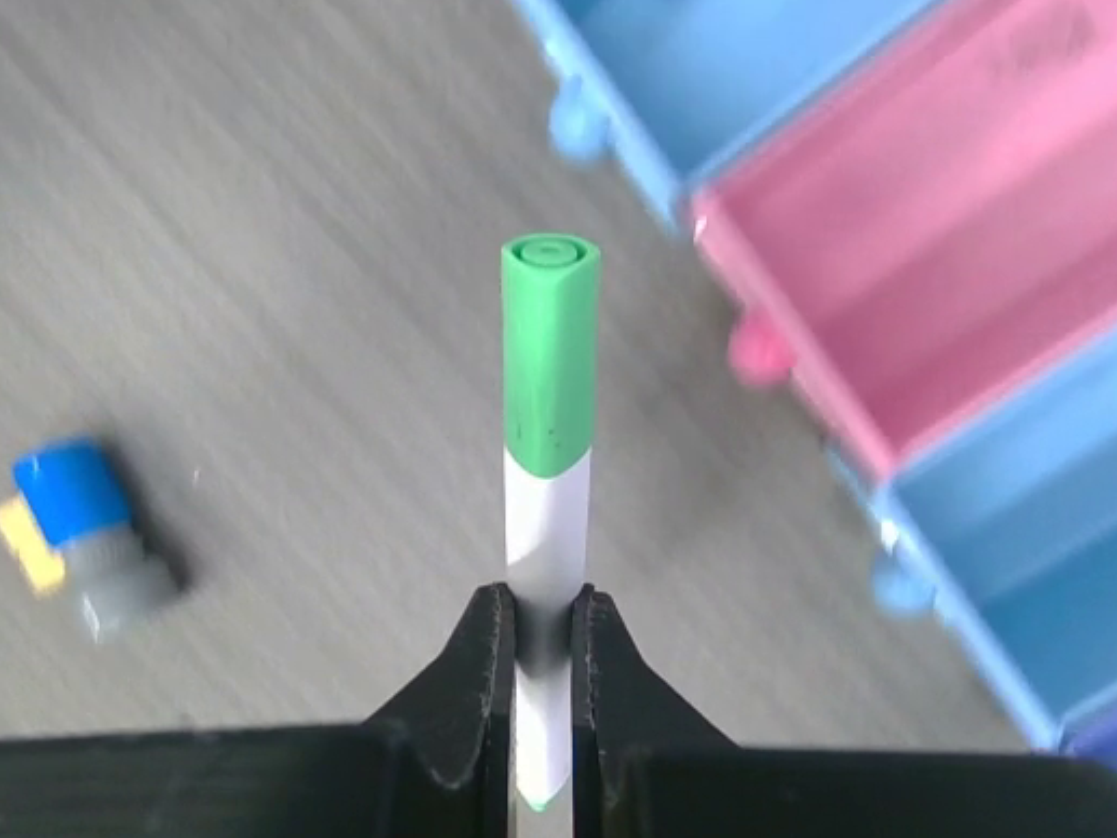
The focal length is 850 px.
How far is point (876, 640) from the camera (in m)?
0.27
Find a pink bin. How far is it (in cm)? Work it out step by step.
Pixel: (1035, 160)
Endpoints: (901, 39), (1099, 333)
Span in pixels = sqrt((1099 - 901)^2 + (333 - 39)^2) = 354 px
Actual span: about 9.3 cm
Depth = focal length * actual span / span in pixels = 850 * 9.3 / 354 = 22.3 cm
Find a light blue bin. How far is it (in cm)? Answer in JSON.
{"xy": [677, 74], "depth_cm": 23.9}
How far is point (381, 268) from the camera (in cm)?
26.8
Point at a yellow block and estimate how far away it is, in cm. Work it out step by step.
Pixel: (37, 560)
Endpoints: (4, 501), (55, 589)
Span in pixels = sqrt((55 - 4)^2 + (589 - 501)^2) = 102 px
Actual span: about 3.5 cm
Depth = focal length * actual span / span in pixels = 850 * 3.5 / 102 = 29.2 cm
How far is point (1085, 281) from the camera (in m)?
0.24
